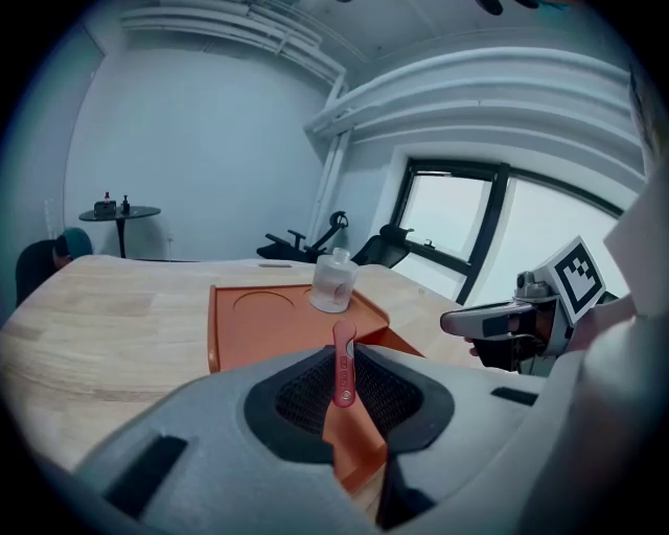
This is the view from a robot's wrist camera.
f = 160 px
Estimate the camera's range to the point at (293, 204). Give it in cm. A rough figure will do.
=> 197
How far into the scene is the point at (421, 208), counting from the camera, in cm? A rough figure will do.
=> 140
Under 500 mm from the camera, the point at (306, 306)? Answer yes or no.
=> Yes.
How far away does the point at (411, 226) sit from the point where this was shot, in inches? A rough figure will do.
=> 59
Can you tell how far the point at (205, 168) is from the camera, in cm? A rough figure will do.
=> 121
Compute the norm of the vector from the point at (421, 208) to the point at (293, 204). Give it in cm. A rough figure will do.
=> 155
